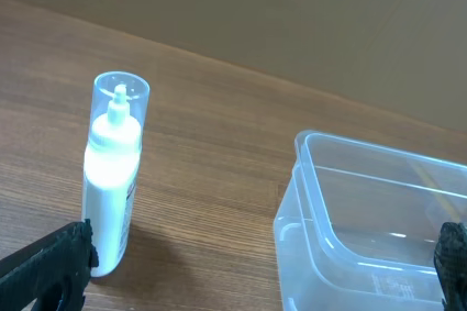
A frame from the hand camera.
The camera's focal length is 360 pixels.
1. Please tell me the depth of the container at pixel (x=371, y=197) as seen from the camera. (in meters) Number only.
0.346
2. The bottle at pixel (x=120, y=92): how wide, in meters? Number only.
0.028
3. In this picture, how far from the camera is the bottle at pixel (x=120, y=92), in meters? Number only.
0.198
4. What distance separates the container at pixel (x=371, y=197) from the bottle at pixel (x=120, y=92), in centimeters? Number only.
25.3
